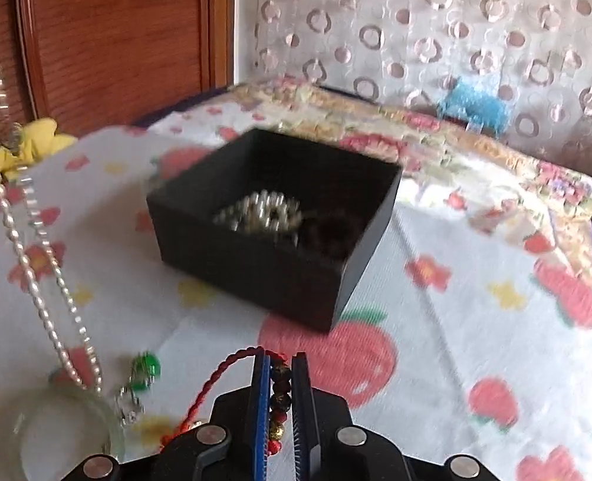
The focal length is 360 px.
Is the spot at 108,299 nearer the camera than the spot at 341,451, or is it the reverse? -> The spot at 341,451
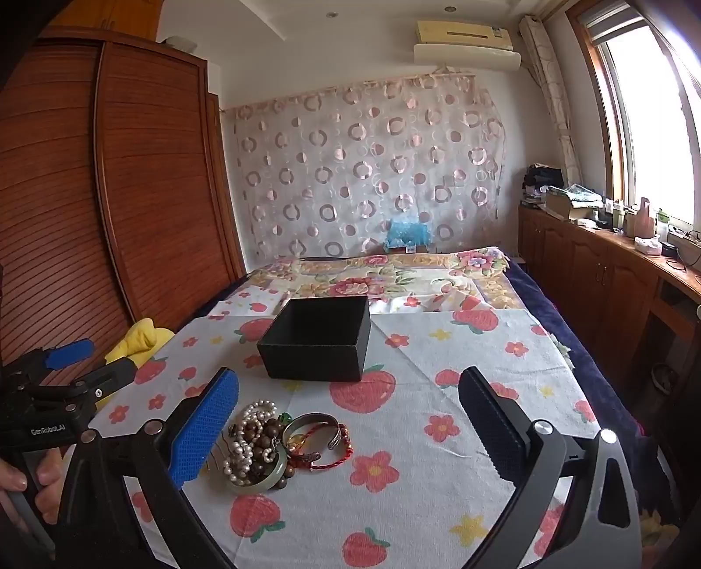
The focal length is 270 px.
Is the spot at 528,279 nearer the camera than the spot at 284,368, or is it the reverse? -> The spot at 284,368
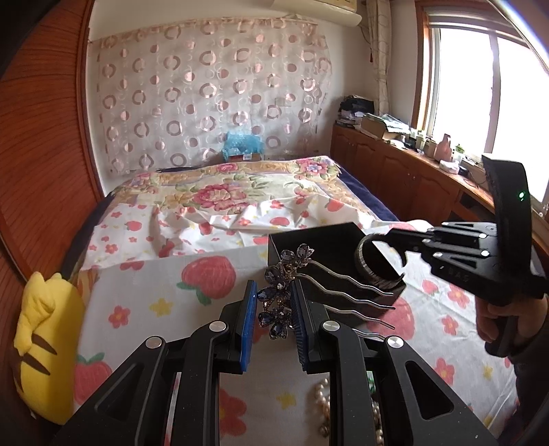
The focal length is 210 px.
Is the spot at 306,397 nearer the camera than the spot at 368,63, or is it the reverse? -> The spot at 306,397
